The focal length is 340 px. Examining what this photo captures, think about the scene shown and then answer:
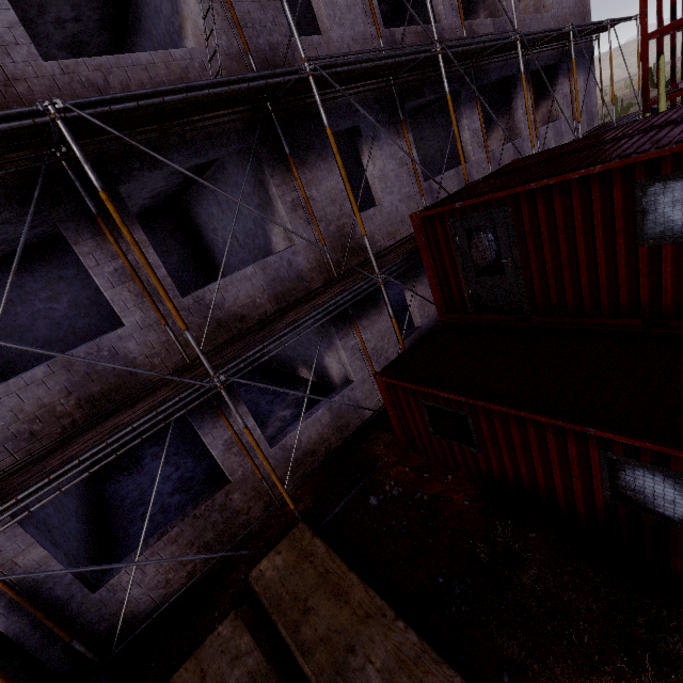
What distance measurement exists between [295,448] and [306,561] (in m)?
2.98

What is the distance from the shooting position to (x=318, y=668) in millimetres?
4270

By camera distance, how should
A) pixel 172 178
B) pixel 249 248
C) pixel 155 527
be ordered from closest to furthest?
pixel 155 527 → pixel 172 178 → pixel 249 248

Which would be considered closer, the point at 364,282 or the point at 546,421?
the point at 546,421

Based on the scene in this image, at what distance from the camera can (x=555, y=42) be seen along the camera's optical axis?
45.8 feet

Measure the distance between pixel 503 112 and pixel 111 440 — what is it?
17794 mm

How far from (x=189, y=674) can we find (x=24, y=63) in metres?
9.54

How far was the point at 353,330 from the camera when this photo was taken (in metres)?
9.40

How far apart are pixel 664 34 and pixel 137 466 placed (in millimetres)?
43203

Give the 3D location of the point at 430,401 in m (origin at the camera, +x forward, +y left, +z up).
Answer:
(6.32, -1.65, -1.12)

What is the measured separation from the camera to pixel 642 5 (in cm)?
2188

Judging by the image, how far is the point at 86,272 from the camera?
39.8ft

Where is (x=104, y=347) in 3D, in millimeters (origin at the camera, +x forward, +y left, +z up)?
(6000, 4172, -103)

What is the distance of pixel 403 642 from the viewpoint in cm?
418

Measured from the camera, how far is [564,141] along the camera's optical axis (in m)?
16.2

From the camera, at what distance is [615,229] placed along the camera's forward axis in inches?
200

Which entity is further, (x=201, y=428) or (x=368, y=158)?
(x=368, y=158)

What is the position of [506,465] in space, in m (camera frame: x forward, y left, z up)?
(5.71, -2.76, -2.08)

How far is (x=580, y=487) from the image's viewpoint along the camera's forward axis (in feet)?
15.8

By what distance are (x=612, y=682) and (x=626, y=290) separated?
17.0ft

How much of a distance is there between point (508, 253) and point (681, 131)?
8.70 ft

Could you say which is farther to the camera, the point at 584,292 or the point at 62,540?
the point at 62,540

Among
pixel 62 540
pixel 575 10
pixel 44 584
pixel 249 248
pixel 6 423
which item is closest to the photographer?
pixel 6 423
